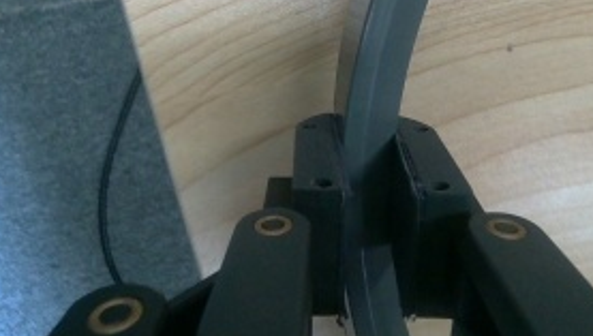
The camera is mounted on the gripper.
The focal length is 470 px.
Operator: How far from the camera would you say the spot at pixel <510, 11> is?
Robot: 0.119 metres
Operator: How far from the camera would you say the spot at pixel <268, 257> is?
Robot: 0.068 metres
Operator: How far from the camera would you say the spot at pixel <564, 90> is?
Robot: 0.126 metres
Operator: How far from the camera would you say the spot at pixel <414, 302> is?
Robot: 0.082 metres
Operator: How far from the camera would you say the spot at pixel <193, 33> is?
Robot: 0.118 metres
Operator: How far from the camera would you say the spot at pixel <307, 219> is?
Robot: 0.077 metres
